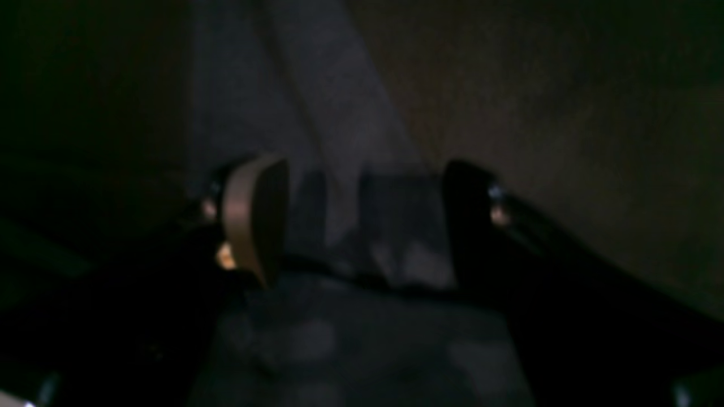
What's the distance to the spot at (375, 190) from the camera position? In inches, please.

6.5 inches

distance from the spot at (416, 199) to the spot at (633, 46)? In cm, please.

12.0 centimeters

